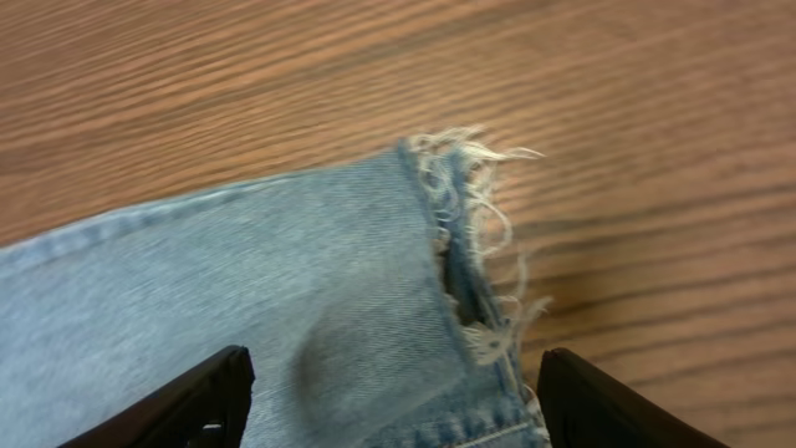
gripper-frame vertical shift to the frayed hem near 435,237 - Up by 0.1 inches
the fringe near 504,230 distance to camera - 5.8 inches
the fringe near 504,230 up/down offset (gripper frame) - Up by 0.3 inches
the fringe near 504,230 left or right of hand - Right
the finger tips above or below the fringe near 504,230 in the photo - Below
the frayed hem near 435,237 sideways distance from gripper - Right by 0.6 inches
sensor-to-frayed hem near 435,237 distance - 6.0 inches
